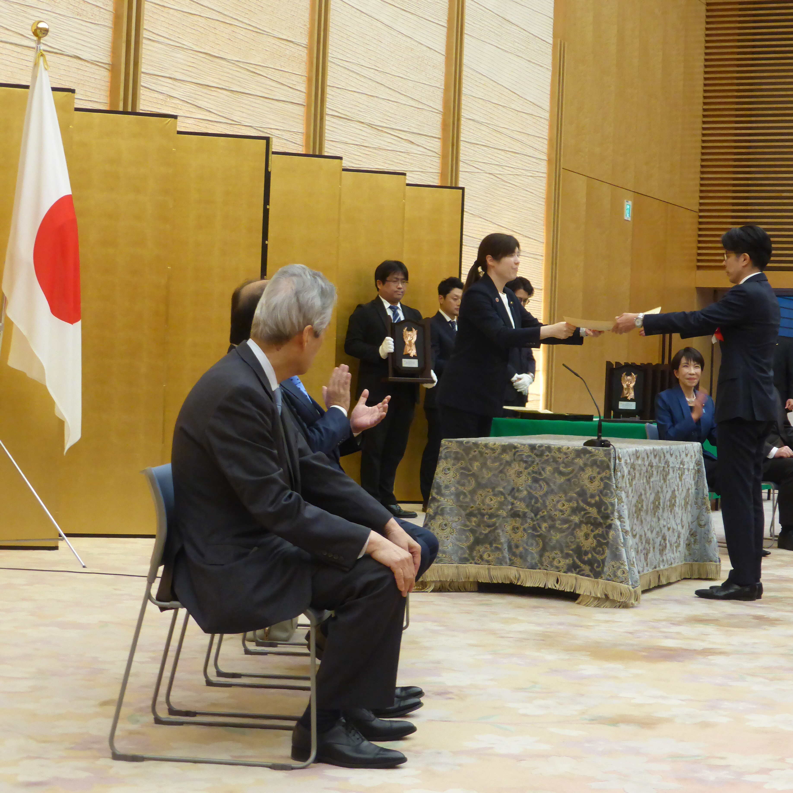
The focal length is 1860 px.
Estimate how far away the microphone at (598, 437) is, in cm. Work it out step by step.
Edge pixels: (564, 363), (590, 446)
Actual size across the line of sight: about 39.6 cm
Size in the image = sqrt((590 - 564)^2 + (446 - 363)^2) = 87 px
Distance from the camera = focal length * actual size / size in the image = 1860 * 39.6 / 87 = 846.6 cm
